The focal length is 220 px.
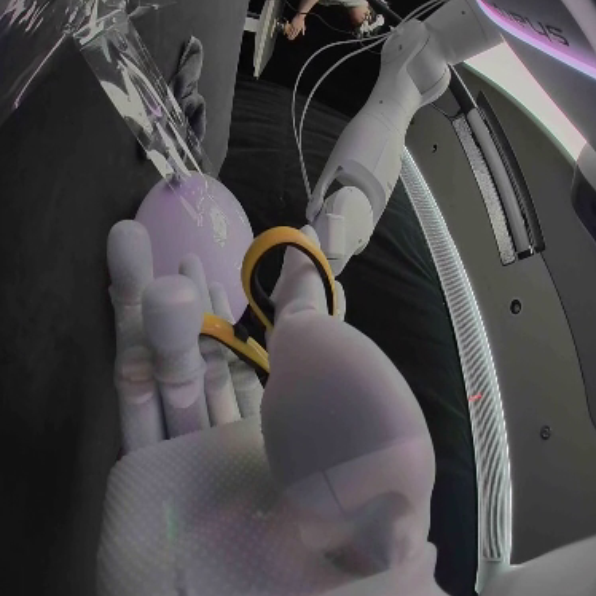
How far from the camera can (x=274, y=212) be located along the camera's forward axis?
1129mm

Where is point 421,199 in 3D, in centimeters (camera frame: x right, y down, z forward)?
(116.1, -74.4, 177.3)

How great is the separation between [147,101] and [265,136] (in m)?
1.610

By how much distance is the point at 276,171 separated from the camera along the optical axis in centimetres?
130.0

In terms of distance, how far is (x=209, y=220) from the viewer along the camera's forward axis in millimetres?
185

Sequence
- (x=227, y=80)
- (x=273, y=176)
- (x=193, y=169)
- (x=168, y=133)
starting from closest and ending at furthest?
(x=168, y=133) → (x=193, y=169) → (x=227, y=80) → (x=273, y=176)

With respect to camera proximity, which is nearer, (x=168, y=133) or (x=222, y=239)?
(x=168, y=133)

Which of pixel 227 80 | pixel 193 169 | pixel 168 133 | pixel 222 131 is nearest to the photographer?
pixel 168 133

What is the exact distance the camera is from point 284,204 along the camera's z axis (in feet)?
3.889

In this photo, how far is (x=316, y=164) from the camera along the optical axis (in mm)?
1513

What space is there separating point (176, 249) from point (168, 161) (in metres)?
0.063

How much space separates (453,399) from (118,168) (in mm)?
1608

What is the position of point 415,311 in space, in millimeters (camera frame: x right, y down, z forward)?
(743, 61, 1253)

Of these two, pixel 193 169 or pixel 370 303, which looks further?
pixel 370 303

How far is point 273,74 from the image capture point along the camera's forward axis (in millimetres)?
2059

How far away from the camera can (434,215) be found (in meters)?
1.618

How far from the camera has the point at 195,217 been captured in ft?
0.572

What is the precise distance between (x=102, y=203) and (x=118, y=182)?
30 millimetres

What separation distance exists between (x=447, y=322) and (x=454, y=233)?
57.2 centimetres

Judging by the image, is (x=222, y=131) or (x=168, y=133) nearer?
(x=168, y=133)

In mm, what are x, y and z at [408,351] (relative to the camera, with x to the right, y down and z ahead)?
(622, 232, 1102)

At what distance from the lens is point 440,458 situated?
0.905m

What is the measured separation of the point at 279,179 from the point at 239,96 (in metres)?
1.142
